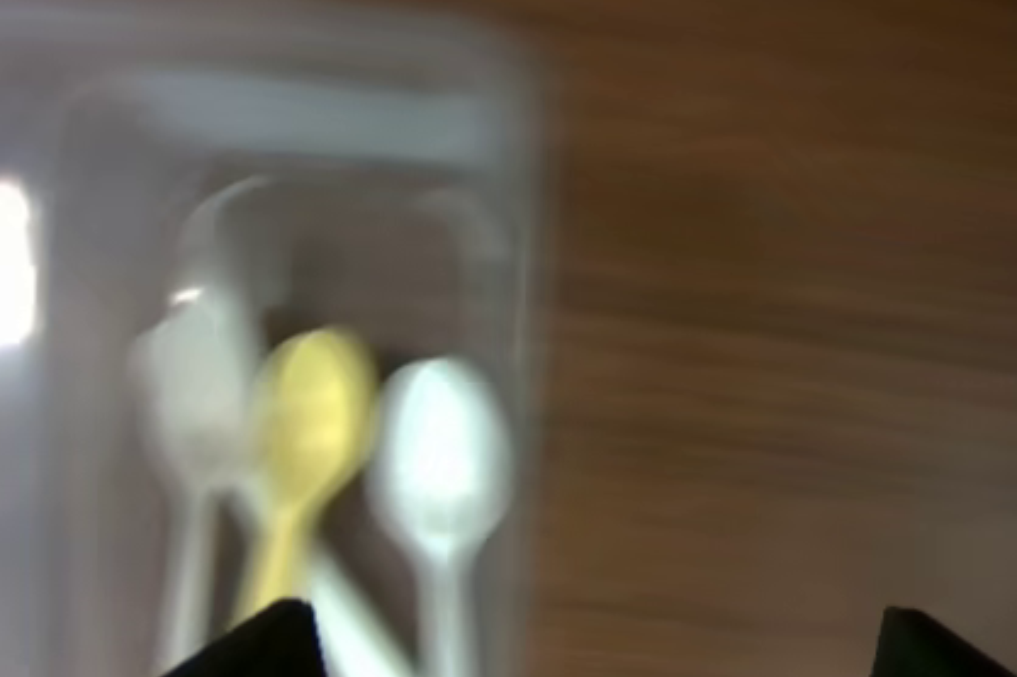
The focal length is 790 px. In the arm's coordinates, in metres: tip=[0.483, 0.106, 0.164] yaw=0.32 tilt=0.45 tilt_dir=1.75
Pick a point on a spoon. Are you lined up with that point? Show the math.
Spoon: at (444, 461)
Going straight down, the gripper lands at: (563, 463)
Offset right in the picture ≈ -0.038 m
Offset up in the picture ≈ 0.002 m
Picture right, in the arm's axes = (cos(yaw), sin(yaw)) = (cos(0.32), sin(0.32)) = (0.949, 0.315)
Picture up, in the arm's axes = (-sin(yaw), cos(yaw)) = (-0.315, 0.949)
Move = offset right × picture right + offset up × picture up = -0.038 × (0.949, 0.315) + 0.002 × (-0.315, 0.949) = (-0.037, -0.010) m
Target = tip + move = (0.483, 0.106) + (-0.037, -0.010) = (0.446, 0.096) m
Distance to move = √((-0.037)² + (-0.010)²) = 0.038 m
Lined up (within 0.02 m)? 0.038 ≥ 0.02, so no
